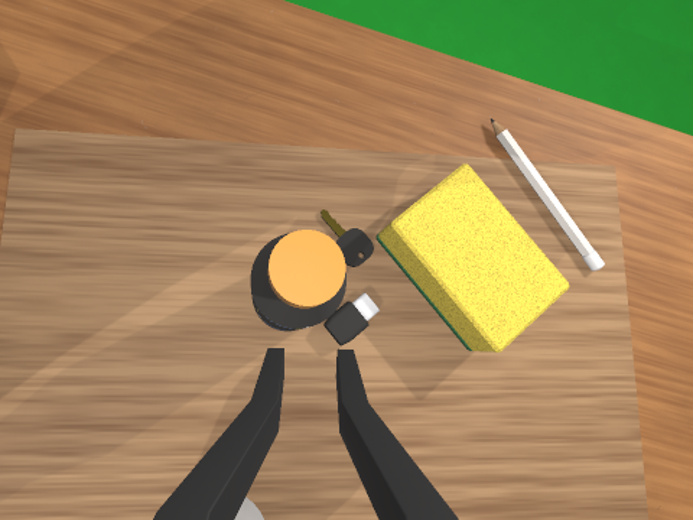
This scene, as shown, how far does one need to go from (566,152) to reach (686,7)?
56.59 inches

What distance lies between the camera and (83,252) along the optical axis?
282 mm

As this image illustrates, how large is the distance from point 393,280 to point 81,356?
198 millimetres

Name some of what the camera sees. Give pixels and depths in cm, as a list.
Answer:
- sponge [472,262]: 28.5 cm
- bottle [298,280]: 18.2 cm
- plug [351,319]: 29.4 cm
- pencil [547,198]: 33.8 cm
- key [350,241]: 31.1 cm

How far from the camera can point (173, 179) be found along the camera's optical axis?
300 mm

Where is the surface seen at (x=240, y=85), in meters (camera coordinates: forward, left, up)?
(0.319, 0.073, 0.119)

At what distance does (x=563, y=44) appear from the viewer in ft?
4.262

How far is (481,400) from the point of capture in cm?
31.4

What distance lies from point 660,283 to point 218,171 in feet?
1.041

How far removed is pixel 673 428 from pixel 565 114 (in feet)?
0.751

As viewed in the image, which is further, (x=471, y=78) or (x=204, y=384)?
(x=471, y=78)

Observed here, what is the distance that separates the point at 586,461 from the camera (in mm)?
320

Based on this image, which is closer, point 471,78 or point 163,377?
point 163,377

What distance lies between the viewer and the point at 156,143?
30.1 centimetres

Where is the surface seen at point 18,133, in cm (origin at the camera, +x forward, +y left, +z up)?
(28.6, 20.8, 8.0)

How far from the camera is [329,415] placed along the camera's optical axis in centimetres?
29.4

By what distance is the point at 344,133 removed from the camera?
328 millimetres
